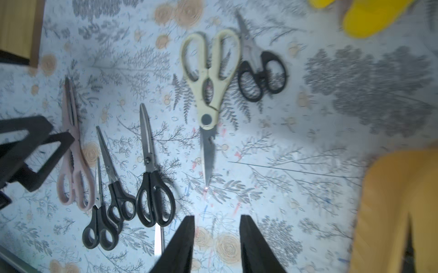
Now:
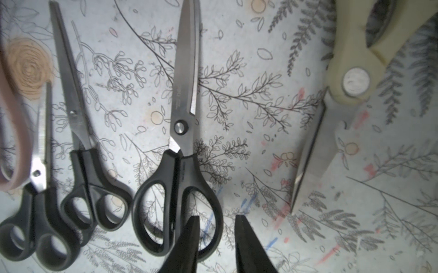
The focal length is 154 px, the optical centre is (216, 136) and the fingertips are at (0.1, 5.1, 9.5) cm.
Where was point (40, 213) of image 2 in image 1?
[99, 218]
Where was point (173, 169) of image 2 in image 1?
[148, 180]
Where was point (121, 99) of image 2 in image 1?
[125, 155]
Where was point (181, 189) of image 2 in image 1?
[152, 189]
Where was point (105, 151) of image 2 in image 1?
[122, 181]
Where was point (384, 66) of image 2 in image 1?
[216, 110]
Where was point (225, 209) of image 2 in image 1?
[177, 195]
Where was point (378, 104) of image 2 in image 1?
[228, 123]
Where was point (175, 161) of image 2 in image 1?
[148, 176]
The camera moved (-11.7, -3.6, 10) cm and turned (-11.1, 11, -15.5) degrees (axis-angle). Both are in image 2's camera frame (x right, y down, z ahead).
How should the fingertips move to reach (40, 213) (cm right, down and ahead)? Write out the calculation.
Match in image 1: (99, 218)
Lens distortion: small, but non-square pixels can throw off triangulation
Depth by eye ≈ 11.7 cm
Right of the camera ≈ -13.4 cm
Down from the camera ≈ 5.5 cm
Offset = (right, down, depth) − fingertips = (-13.4, 5.5, 11.7) − (0.1, 5.1, 9.5) = (-13.5, 0.4, 2.2) cm
Between the fingers? no
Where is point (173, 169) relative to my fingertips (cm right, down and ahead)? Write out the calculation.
Match in image 1: (148, 180)
Lens distortion: small
With the camera's turn undone = (148, 180) rotated by (11.1, -11, 15.5) degrees = (105, 127)
Shift in x = 105 − 173 = -68 px
Pixels from centre = 105 − 216 = -111 px
Depth = (focal length × move right − pixels from centre × move ahead) ÷ shift = (154 × (-11.7) − (-111) × 10) ÷ (-68) = (-1801.8 − (-1110)) ÷ (-68) = -691.8 ÷ (-68) = 10.2 cm
Right of the camera ≈ -2.8 cm
Down from the camera ≈ 2.0 cm
Offset = (right, down, depth) − fingertips = (-2.8, 2.0, 10.2) − (0.1, 5.1, 9.5) = (-2.9, -3.1, 0.7) cm
Between the fingers? no
